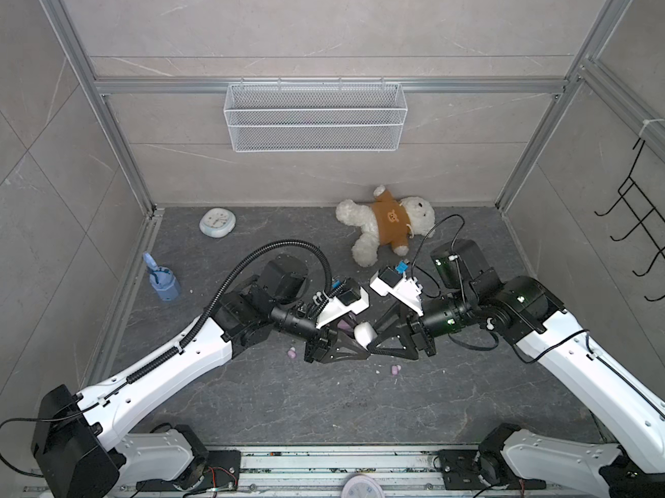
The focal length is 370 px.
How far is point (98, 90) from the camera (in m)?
0.93
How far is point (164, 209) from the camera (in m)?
1.26
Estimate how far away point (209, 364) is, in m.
0.50
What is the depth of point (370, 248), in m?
1.04
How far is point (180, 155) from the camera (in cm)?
110.2
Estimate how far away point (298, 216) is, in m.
1.20
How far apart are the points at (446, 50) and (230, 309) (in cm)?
79.0
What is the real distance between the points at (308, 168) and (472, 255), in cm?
72.1
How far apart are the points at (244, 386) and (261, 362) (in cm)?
6.8
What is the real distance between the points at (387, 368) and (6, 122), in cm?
93.7
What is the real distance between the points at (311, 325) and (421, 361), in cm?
43.3
